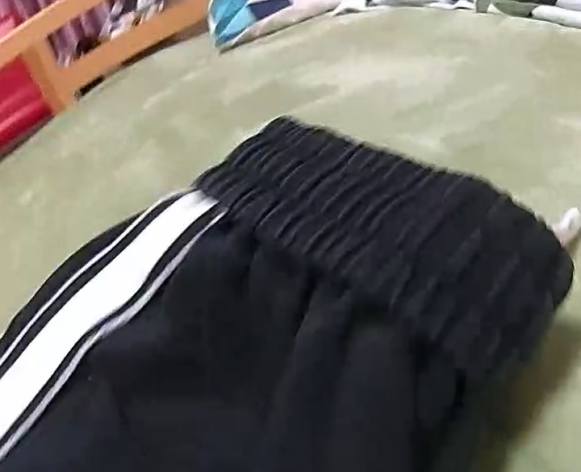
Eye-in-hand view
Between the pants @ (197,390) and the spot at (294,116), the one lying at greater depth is the spot at (294,116).
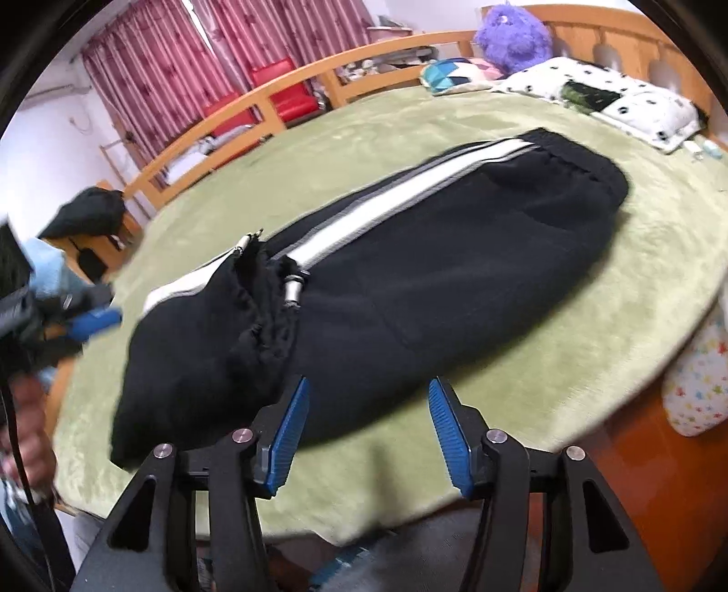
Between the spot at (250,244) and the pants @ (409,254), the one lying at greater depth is the spot at (250,244).
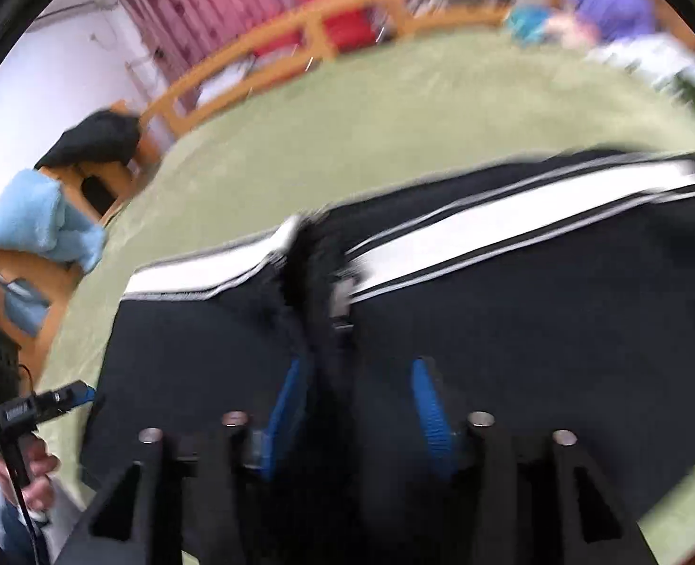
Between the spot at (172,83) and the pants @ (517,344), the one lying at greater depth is the spot at (172,83).
